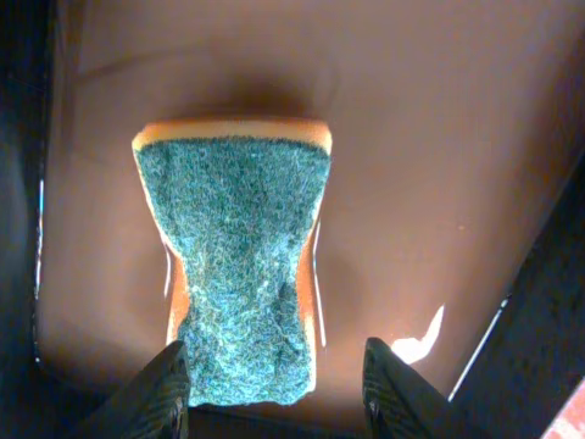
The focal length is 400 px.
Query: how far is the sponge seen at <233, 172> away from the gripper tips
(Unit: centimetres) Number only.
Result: 4.8
